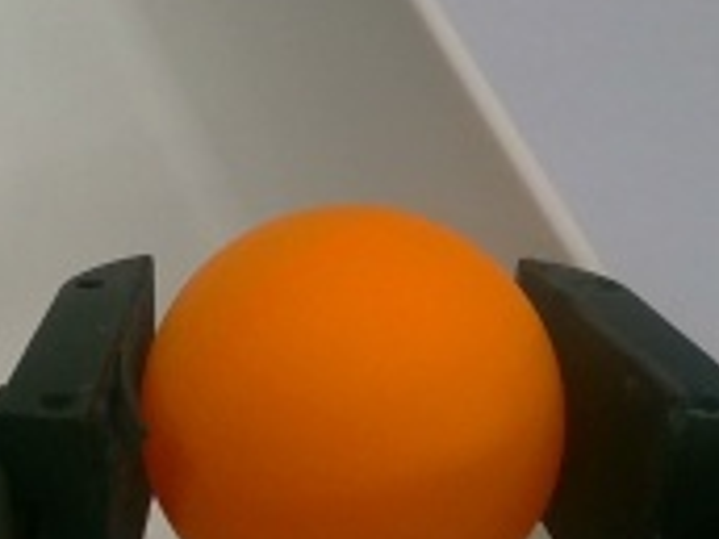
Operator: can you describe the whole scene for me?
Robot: a smooth orange ball sits between two dark gripper fingers, filling much of the lower part of the view. behind it is a blurry, plain greyish-white surface with a pale edge running diagonally, and a light bluish-grey area on the right.
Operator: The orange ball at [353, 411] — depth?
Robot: 8.2 centimeters
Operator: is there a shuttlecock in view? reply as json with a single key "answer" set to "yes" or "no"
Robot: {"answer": "no"}
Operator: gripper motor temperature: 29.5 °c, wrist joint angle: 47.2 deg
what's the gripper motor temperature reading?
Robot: the gripper motor is at 29.5 °c.
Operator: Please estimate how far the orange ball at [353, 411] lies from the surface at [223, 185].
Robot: 14.3 centimeters
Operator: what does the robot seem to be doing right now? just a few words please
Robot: gripping an orange ball
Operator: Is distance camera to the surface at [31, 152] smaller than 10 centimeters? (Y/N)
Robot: N
